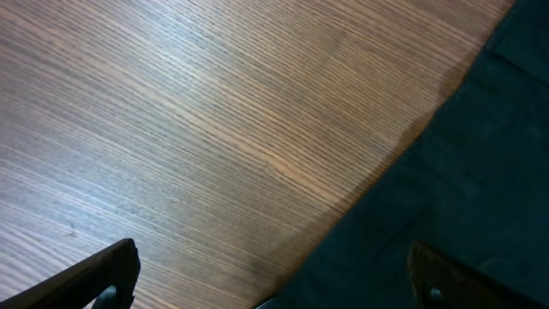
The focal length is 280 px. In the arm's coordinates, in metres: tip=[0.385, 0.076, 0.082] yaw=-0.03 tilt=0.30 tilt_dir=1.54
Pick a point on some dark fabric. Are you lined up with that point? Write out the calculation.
Dark fabric: at (458, 197)
Going straight down, the gripper lands at: (273, 184)
Gap right in the picture ≈ 0.127 m
Gap up in the picture ≈ -0.008 m
Picture right, in the arm's axes = (cos(yaw), sin(yaw)) = (cos(-0.03), sin(-0.03)) = (1.000, -0.030)
Picture up, in the arm's axes = (-sin(yaw), cos(yaw)) = (0.030, 1.000)
Move = gap right × picture right + gap up × picture up = 0.127 × (1.000, -0.030) + (-0.008) × (0.030, 1.000) = (0.127, -0.012) m
New position = tip + move = (0.385, 0.076) + (0.127, -0.012) = (0.512, 0.064) m
Distance to move = √(0.127² + (-0.012)²) = 0.128 m
Lined up (within 0.02 m)? 0.128 ≥ 0.02, so no
